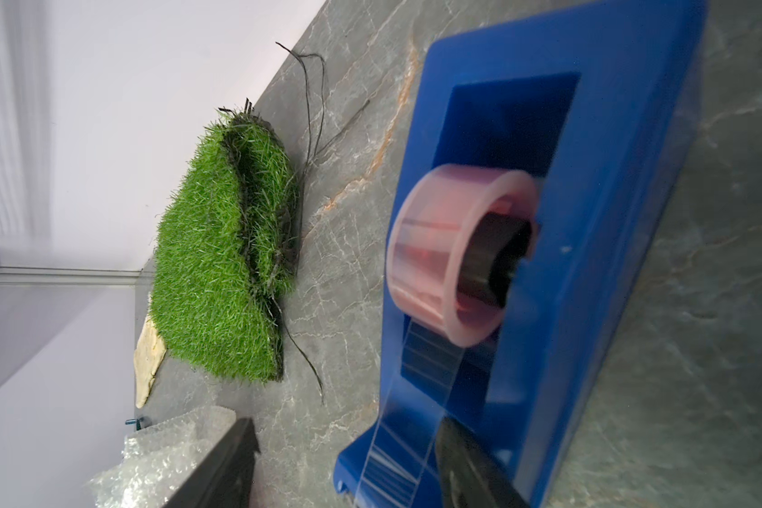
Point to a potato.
not in this picture
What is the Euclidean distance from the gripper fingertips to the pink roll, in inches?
2.5 inches
